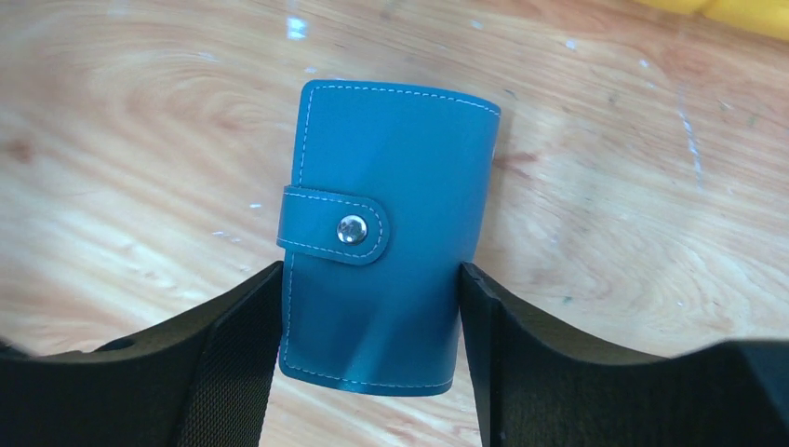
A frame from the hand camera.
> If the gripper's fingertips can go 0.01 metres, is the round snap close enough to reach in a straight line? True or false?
False
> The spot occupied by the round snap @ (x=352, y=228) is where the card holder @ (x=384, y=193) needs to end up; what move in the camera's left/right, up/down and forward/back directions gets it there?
0.010 metres to the left, then 0.011 metres down, then 0.003 metres back
